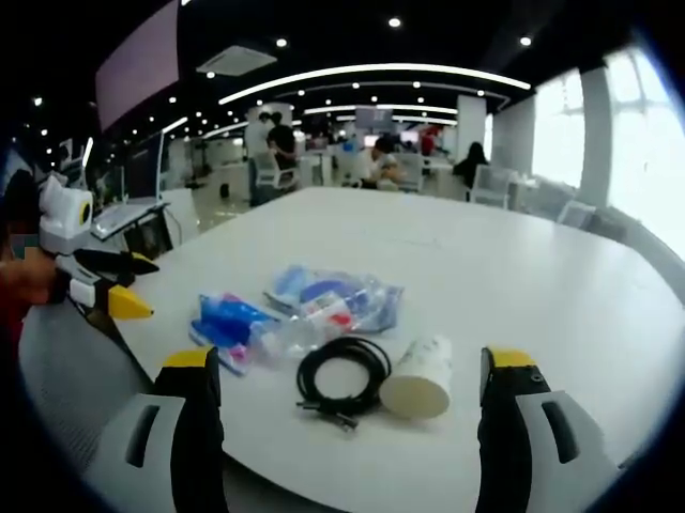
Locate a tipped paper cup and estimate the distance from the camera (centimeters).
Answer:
[420, 376], 16.8 centimeters

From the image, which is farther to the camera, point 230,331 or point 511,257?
point 511,257

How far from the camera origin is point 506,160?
404.0 centimetres

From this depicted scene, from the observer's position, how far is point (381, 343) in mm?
290

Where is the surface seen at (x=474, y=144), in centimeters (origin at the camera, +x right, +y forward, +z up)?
(162.2, 233.0, 137.1)

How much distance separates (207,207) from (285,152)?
2306mm

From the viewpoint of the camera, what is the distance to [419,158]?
102.24 inches

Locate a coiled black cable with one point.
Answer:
(343,383)

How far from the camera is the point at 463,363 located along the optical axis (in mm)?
243

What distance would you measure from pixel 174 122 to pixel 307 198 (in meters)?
5.372

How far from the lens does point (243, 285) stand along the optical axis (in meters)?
0.409

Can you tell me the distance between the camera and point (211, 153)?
4.450 metres

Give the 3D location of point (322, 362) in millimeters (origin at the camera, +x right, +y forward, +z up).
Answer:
(-30, 258, -137)

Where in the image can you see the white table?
(557, 299)

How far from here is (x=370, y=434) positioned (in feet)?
0.568

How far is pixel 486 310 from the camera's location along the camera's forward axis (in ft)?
1.088

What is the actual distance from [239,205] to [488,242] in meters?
4.358

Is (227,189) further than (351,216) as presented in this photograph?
Yes

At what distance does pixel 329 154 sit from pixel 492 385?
4339mm
